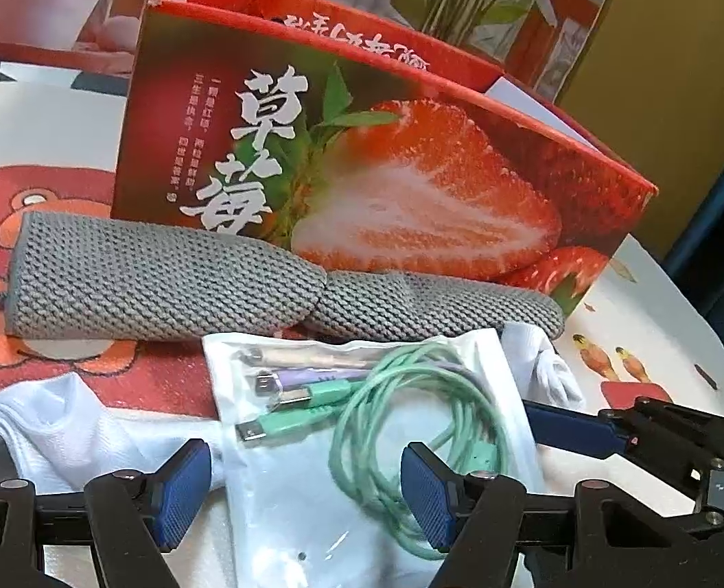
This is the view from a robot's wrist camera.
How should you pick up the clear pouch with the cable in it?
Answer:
Pinch it gently by an edge.
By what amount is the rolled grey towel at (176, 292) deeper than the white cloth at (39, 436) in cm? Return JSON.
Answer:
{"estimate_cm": 8}
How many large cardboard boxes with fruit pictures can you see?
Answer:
Just one.
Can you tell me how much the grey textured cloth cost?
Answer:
I can't tell its price from the photo.
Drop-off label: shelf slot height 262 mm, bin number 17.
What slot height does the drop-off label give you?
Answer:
The label gives a slot height of 262 mm.
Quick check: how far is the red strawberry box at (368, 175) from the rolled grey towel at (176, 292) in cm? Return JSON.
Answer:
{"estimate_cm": 10}
